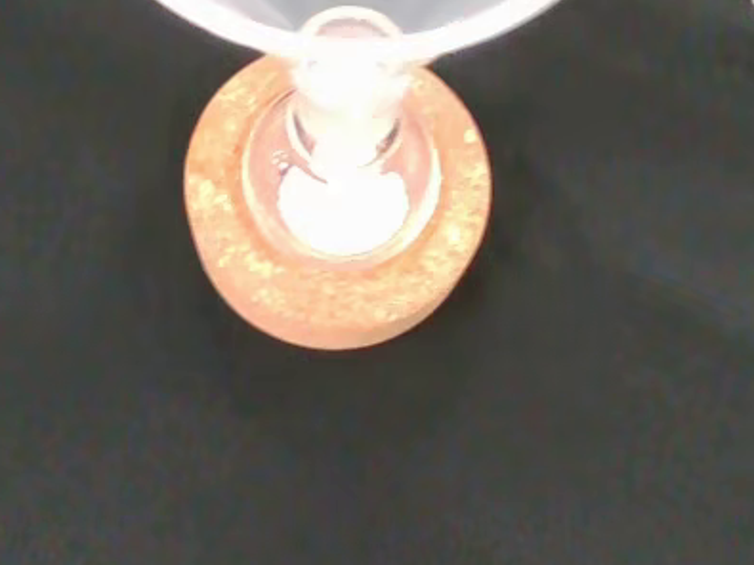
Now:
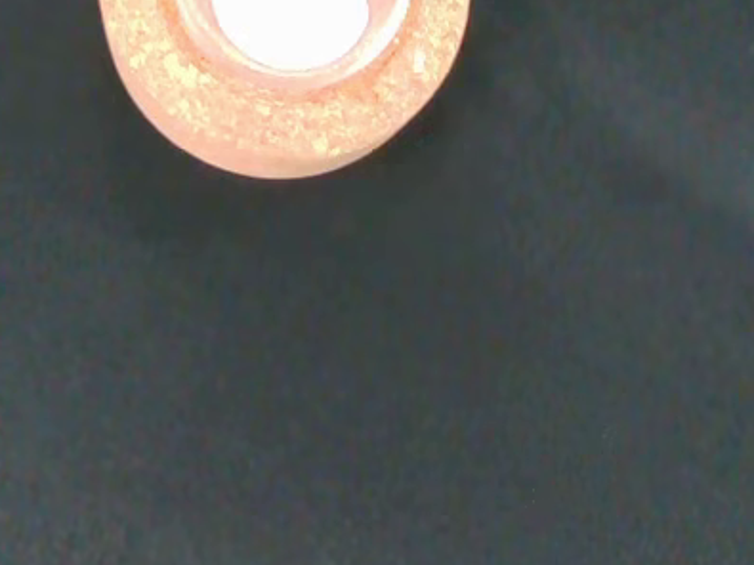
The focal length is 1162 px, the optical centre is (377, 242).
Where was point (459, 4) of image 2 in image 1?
[481, 185]
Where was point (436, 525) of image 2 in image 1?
out of view
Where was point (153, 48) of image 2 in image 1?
[235, 250]
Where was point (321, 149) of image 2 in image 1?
[381, 317]
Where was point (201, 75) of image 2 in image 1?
[275, 267]
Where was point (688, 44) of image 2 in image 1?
[687, 197]
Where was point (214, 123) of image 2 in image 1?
[290, 304]
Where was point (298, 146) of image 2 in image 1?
[361, 316]
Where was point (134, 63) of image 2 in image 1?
[221, 264]
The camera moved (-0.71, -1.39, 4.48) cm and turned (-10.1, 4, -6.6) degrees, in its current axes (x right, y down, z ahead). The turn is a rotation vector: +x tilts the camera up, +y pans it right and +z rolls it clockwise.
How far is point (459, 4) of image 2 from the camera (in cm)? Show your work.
Match in image 1: (481, 185)
Lens distortion: small
Without the rotation = (481, 185) rotated by (10.1, -4, 6.6) degrees = (419, -15)
Disparity in x = 419 − 459 = -40 px
Pixels from centre = 419 − 377 = 42 px
Depth = (focal length × move right − pixels from centre × move ahead) / disparity = (1162 × (-0.71) − 42 × 4.48) / (-40) = (-825.02 − 188.16) / (-40) = -1013.18 / (-40) = 25.3 cm
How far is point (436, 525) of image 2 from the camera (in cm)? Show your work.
Match in image 1: out of view, so can't triangulate
Depth ≈ 27.1 cm
